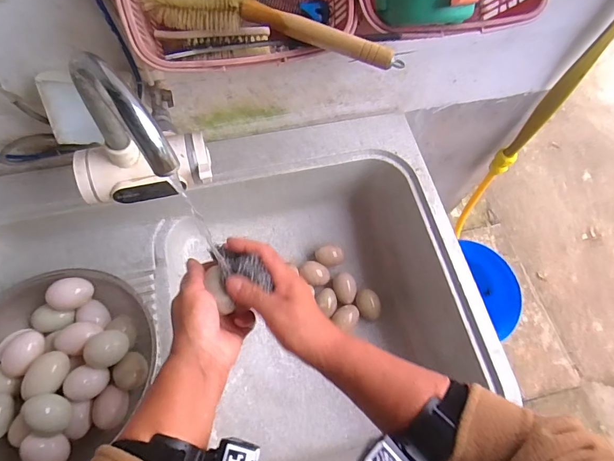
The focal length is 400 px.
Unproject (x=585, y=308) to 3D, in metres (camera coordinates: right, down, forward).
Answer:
(1.096, 0.304, 1.634)

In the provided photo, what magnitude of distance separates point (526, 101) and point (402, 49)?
1.275 feet

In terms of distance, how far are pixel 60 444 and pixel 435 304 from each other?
1.902 ft

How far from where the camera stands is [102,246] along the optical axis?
674 millimetres

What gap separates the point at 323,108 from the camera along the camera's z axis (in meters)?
0.692

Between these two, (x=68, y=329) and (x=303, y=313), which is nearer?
(x=303, y=313)

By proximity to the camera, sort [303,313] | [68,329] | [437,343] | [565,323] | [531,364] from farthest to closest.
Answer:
[565,323], [531,364], [437,343], [68,329], [303,313]

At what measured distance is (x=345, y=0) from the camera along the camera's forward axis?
0.388 metres

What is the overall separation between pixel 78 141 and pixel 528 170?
1.923 m

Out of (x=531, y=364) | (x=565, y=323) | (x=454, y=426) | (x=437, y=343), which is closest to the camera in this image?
(x=454, y=426)

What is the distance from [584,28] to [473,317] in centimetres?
52.2

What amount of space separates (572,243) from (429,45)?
1505mm

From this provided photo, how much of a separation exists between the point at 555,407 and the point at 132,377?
4.528 ft

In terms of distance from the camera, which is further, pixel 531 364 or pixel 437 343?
pixel 531 364

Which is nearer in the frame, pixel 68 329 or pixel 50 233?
pixel 68 329

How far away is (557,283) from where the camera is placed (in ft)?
5.437

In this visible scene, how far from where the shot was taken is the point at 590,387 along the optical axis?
4.849 feet

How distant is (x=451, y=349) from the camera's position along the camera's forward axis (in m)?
0.664

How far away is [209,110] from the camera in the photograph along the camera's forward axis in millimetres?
615

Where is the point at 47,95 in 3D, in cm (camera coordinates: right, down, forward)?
(-33.0, -17.2, 48.2)

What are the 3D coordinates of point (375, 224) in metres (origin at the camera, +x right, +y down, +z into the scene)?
(0.138, -0.015, 0.824)

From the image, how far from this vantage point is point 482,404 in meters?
0.339

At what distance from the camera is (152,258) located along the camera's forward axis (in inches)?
26.87
